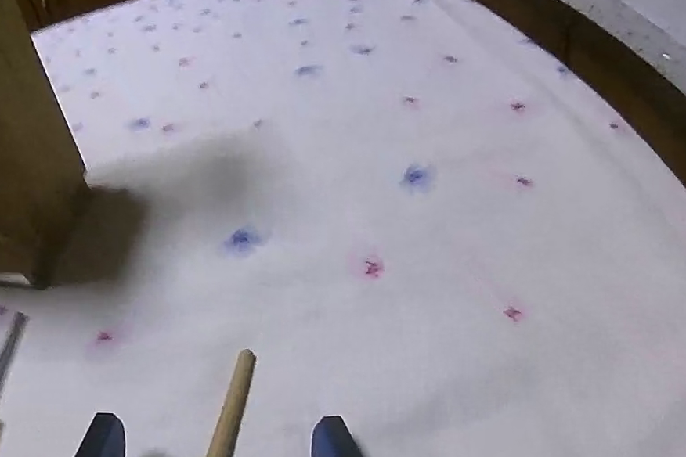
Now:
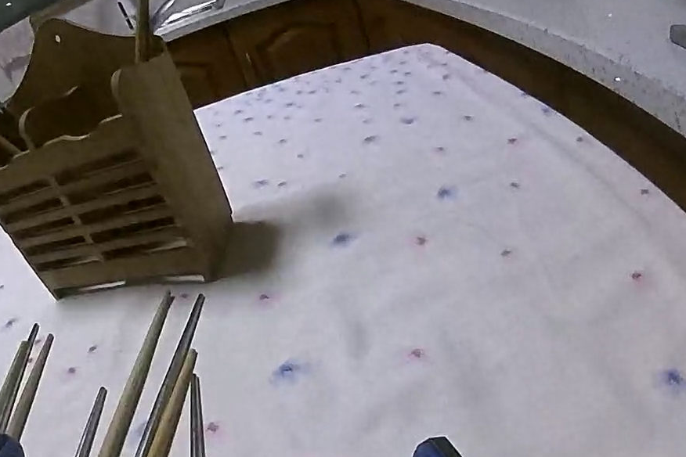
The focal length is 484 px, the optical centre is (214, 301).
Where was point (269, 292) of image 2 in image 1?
[114, 329]
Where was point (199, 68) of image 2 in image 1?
out of view
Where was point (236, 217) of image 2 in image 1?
[93, 179]
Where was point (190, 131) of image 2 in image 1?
[17, 63]
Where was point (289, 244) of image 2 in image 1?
[158, 237]
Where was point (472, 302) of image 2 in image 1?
[447, 410]
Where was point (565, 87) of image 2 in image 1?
[576, 43]
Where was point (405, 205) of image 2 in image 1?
[349, 189]
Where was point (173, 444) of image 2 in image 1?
out of view
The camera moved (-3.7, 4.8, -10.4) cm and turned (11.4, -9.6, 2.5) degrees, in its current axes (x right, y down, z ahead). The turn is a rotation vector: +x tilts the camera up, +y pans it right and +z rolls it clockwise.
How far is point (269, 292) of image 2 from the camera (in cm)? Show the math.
Same point in image 1: (114, 329)
Lens distortion: small
Without the rotation = (114, 329) rotated by (-11.4, 9.6, -2.5) degrees = (198, 429)
Shift in y = 429 - 292 = 137 px
Pixels from centre = 429 - 301 = 128 px
Depth = (focal length · move down - pixels from centre · move ahead) / shift = (484 · 4.8 - 128 · (-10.4)) / 137 = (2323.2 - (-1331.2)) / 137 = 3654.4 / 137 = 26.7 cm
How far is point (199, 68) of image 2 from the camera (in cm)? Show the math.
Same point in image 1: out of view, so can't triangulate
Depth by eye ≈ 120.7 cm
